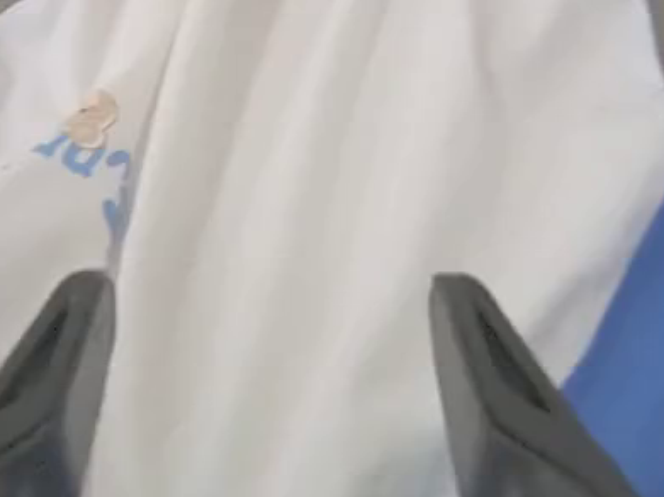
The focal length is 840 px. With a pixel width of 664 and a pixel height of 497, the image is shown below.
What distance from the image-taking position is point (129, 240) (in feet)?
0.744

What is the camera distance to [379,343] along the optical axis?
207 millimetres

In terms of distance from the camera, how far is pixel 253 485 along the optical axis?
198mm

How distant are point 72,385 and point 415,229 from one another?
144 millimetres

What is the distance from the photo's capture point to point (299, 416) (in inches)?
8.03

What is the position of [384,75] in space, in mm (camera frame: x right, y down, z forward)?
(16, -52, 252)

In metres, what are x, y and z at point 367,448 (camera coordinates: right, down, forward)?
(0.008, 0.045, 0.196)

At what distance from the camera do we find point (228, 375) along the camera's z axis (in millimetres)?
209

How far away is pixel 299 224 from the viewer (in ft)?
0.741

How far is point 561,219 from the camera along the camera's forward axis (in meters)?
0.217

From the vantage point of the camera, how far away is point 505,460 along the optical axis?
0.086m

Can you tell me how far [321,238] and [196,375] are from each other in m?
0.048

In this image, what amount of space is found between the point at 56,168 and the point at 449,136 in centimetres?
11.3

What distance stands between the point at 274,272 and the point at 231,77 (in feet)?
0.238

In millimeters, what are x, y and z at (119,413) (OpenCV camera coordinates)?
(-52, 40, 206)

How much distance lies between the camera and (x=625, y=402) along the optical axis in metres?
0.200
